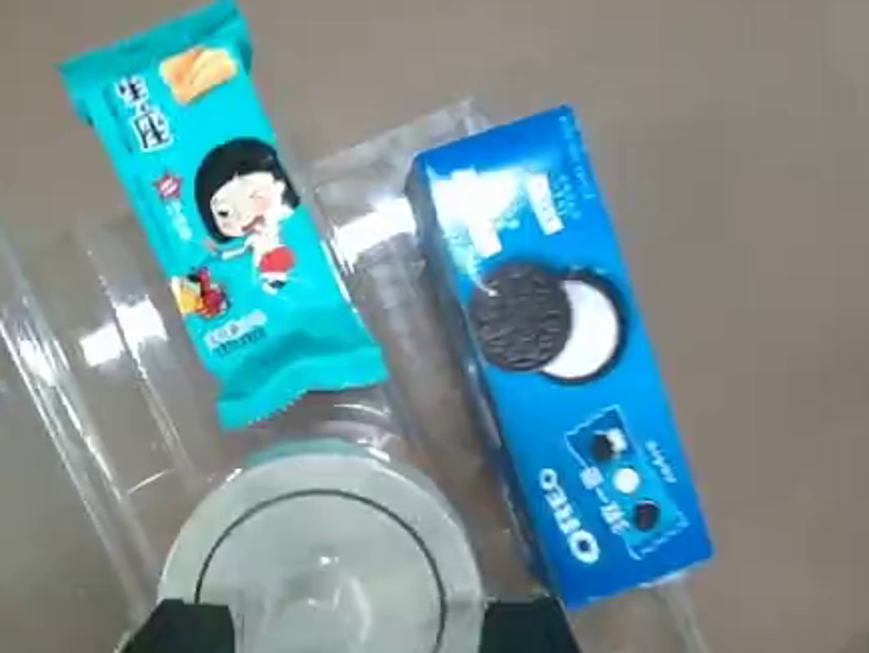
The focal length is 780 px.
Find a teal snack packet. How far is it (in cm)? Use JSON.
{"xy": [167, 97], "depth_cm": 22.8}
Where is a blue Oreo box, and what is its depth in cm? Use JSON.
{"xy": [549, 333], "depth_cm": 28.0}
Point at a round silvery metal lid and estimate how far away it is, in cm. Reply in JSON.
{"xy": [335, 553], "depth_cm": 18.6}
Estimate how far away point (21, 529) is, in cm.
35.0
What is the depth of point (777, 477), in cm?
37.6
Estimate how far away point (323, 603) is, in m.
0.186
